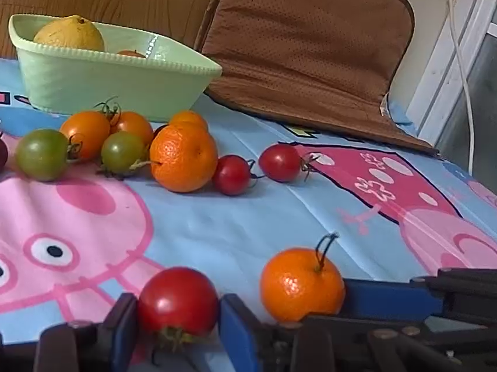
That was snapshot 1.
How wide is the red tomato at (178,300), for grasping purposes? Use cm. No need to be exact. About 3 cm
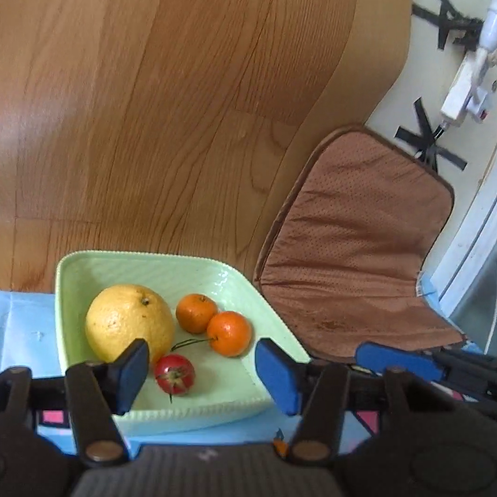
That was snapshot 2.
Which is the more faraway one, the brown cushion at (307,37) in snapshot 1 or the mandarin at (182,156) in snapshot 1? The brown cushion
